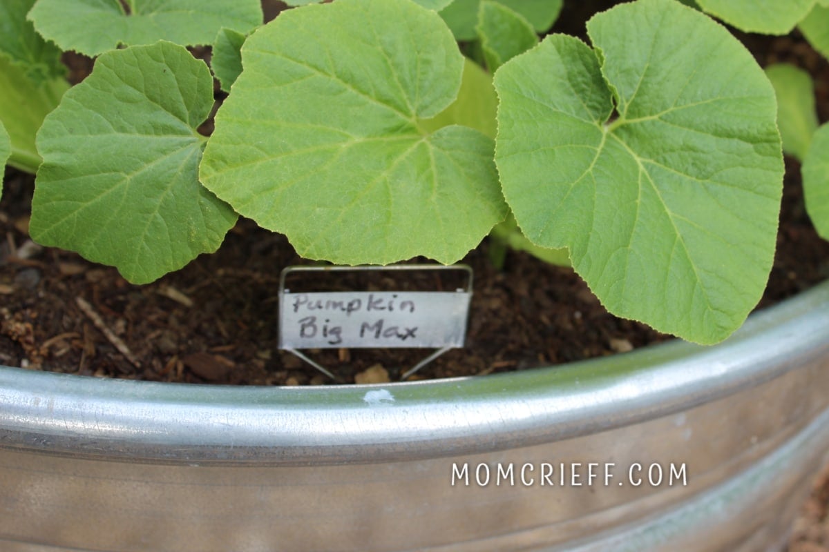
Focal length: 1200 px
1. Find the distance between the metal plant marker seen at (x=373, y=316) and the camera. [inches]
around 23.1 inches
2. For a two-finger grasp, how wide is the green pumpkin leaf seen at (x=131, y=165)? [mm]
around 101 millimetres
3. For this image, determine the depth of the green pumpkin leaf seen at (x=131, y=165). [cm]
around 54.2 centimetres
